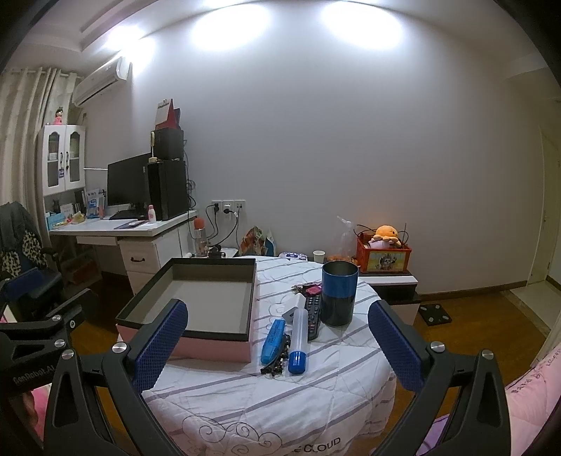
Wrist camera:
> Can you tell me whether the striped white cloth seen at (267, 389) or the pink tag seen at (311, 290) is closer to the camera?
striped white cloth
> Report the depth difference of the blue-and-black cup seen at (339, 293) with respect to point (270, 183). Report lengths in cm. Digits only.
-99.2
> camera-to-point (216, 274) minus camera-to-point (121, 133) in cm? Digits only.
-81.3
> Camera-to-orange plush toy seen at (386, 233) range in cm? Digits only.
119.6
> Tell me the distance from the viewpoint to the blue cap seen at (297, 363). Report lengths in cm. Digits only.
26.7
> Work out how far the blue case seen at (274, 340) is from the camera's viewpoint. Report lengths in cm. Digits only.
32.2
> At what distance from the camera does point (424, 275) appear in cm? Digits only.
138.0
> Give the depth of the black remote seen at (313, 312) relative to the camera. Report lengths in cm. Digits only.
39.6
